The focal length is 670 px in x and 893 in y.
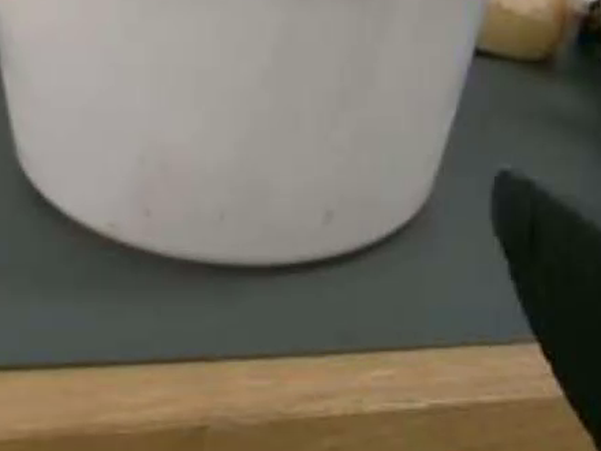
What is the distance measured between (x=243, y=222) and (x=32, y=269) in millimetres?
78

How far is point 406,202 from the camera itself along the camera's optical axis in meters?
0.269

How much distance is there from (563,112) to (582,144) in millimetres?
35

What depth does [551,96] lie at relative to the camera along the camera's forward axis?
412mm

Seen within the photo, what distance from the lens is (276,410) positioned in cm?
20.1

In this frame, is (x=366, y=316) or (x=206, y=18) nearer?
(x=206, y=18)

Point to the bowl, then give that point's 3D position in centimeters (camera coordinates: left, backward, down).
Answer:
[239, 38], at (1.8, -19.5, -4.2)

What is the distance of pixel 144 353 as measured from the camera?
206mm

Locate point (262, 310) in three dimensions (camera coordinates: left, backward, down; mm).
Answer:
(14, -229, 22)

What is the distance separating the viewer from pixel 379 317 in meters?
0.236

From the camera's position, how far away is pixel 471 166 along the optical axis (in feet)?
1.077

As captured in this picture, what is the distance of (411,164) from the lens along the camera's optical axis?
0.846 feet

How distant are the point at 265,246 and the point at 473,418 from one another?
0.256 ft

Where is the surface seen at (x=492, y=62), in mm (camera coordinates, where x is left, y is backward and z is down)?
(-120, -449, -79)

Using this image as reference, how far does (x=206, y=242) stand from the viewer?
23.1 cm

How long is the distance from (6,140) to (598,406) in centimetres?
26.7

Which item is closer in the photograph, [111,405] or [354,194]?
[111,405]
